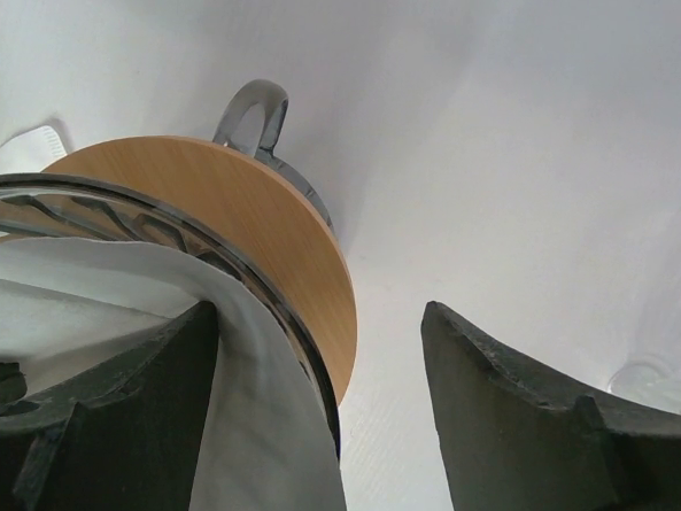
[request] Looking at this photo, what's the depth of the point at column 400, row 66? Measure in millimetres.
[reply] 235 millimetres
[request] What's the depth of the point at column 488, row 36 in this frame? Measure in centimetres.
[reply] 23.1 centimetres
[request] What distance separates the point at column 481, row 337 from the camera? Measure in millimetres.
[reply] 111 millimetres
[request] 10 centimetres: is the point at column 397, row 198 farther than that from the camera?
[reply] yes
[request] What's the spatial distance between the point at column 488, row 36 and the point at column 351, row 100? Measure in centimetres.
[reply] 7.0 centimetres
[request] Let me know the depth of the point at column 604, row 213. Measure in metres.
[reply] 0.254 metres
